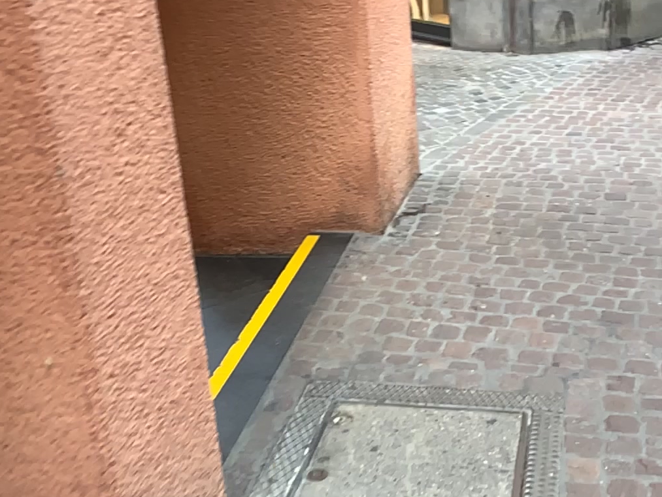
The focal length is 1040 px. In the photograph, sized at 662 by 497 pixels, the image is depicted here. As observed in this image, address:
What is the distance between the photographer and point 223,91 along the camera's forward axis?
4230 millimetres

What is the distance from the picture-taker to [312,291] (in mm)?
3757

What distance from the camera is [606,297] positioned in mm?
3580

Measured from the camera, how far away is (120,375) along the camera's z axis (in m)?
1.88

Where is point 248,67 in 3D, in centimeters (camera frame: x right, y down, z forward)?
(-33, -73, 416)

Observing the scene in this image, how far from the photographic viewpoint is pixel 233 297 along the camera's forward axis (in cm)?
404

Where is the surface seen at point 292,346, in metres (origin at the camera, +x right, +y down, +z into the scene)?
(-0.12, 0.31, 3.37)

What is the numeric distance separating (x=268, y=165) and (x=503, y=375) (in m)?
1.61

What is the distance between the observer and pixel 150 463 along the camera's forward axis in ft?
6.63

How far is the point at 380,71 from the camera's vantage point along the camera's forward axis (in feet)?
13.7

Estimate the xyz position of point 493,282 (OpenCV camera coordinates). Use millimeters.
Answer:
(586, 122, 3752)

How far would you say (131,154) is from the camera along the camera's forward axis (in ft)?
6.18

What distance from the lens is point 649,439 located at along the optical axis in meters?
2.73
